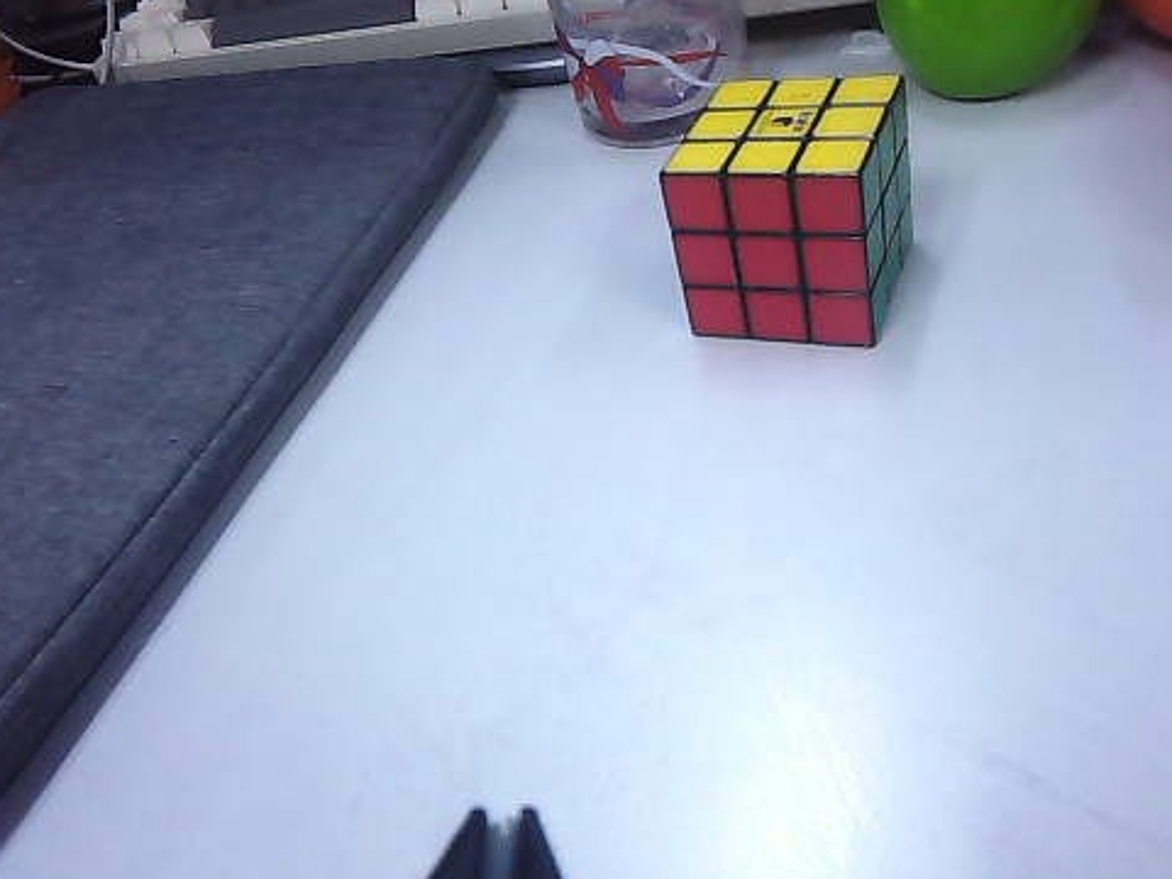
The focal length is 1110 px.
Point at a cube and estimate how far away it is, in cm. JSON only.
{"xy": [789, 179], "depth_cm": 29.9}
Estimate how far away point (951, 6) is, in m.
0.389
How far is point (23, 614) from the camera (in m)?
0.283
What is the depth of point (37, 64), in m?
0.655
